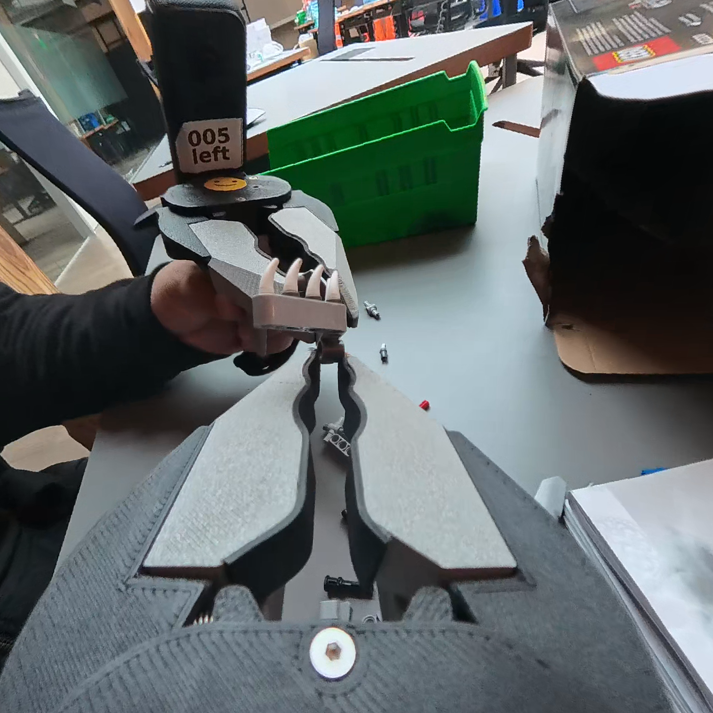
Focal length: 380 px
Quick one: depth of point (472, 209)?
409mm
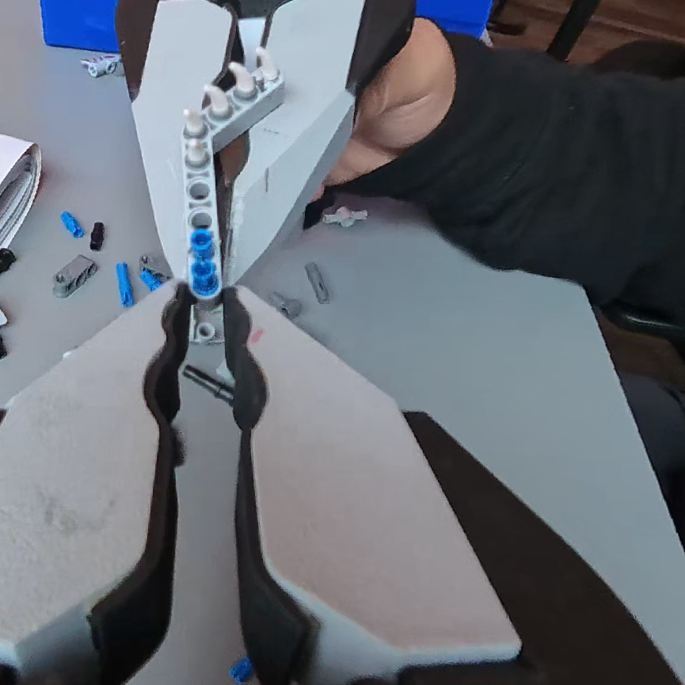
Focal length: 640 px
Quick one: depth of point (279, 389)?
99mm
